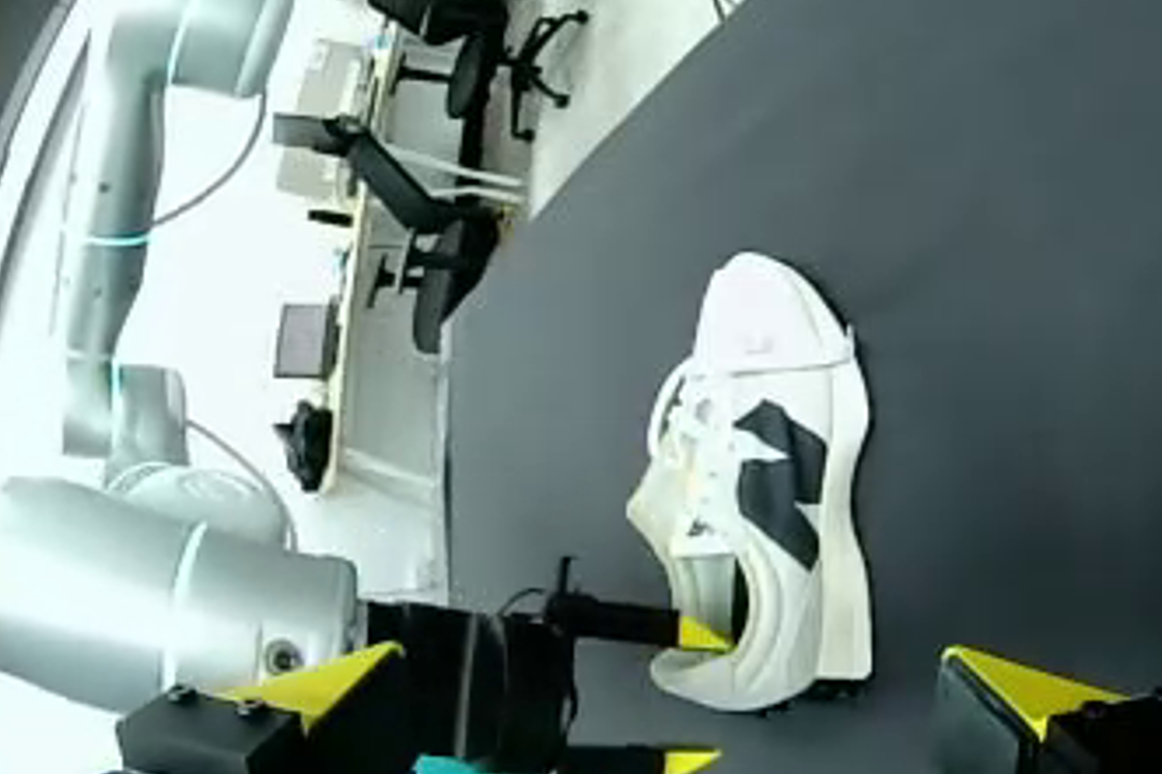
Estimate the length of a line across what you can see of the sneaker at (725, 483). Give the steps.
Actual size ~ 12.5 cm
Edges: (641, 485), (851, 481)
Apparent size = sqrt((851 - 641)**2 + (485 - 481)**2) = 210 px
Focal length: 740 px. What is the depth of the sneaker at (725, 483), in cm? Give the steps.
Distance = focal length * actual size / apparent size = 740 * 12.5 / 210 = 44.0 cm
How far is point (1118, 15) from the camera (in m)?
0.308
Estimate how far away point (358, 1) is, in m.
3.827
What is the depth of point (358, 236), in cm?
295.8
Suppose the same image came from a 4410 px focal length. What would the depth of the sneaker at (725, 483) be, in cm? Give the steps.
Distance = focal length * actual size / apparent size = 4410 * 12.5 / 210 = 262.5 cm
